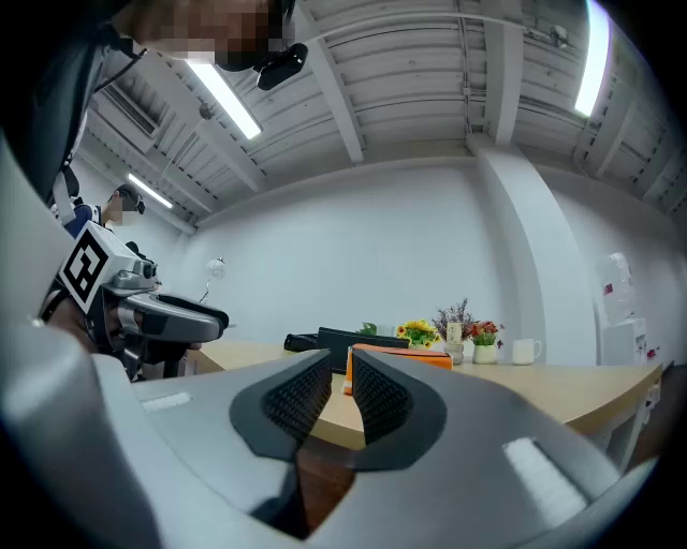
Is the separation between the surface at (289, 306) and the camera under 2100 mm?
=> yep
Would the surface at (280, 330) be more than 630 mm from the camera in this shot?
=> yep
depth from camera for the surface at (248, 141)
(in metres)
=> 1.765 m
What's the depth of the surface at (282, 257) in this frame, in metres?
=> 1.705 m
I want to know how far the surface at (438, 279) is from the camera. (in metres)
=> 1.076 m
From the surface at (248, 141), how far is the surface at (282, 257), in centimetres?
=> 189.3 cm
